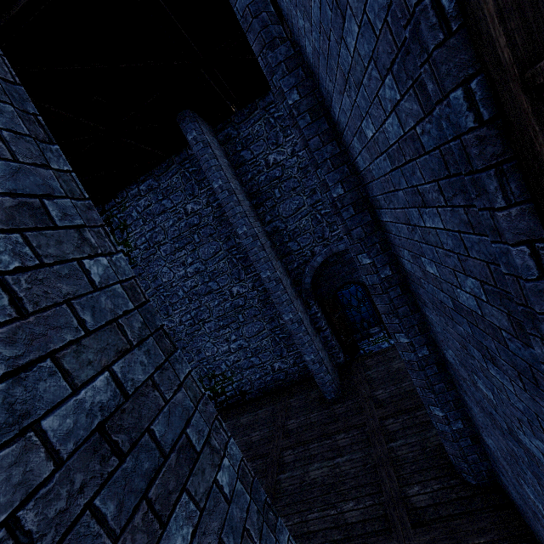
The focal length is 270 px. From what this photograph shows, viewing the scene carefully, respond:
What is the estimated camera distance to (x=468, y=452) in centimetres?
475

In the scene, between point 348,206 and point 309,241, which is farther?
point 309,241

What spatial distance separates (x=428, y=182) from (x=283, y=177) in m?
7.90

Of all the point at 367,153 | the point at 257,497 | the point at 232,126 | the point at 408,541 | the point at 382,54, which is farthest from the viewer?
the point at 232,126

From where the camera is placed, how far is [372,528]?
5.10m

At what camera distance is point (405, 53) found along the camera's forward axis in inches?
57.1

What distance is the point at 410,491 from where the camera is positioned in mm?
5359

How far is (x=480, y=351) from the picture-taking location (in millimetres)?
2518

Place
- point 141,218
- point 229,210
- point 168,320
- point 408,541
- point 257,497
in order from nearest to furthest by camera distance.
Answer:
1. point 257,497
2. point 408,541
3. point 229,210
4. point 141,218
5. point 168,320

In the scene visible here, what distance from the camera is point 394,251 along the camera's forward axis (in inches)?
159

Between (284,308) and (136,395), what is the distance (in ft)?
23.3

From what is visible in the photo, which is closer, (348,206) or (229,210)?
(348,206)

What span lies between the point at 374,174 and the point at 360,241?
1327mm

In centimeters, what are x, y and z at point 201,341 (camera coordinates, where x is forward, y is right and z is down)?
(1123, -293, 286)

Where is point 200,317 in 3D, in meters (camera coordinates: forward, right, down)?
(11.01, -2.91, 1.84)

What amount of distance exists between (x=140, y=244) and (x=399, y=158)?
10561 millimetres

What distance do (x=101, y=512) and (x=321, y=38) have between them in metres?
3.79

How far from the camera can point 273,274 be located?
8320 millimetres

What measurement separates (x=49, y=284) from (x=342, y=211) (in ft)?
12.4

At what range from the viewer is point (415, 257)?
3.14m

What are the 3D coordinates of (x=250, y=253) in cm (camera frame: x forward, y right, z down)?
(827, -66, -56)

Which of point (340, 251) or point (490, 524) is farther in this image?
point (340, 251)

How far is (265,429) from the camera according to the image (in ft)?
30.2
